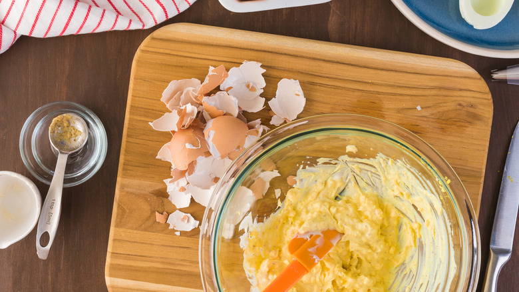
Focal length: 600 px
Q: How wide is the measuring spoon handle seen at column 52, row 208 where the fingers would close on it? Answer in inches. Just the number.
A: 0.5
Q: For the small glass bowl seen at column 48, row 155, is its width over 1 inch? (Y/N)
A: Y.
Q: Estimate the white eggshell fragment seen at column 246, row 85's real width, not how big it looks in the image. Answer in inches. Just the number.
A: 1.3
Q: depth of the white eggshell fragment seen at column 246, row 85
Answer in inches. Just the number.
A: 17.9
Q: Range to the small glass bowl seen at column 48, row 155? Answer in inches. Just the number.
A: 19.0
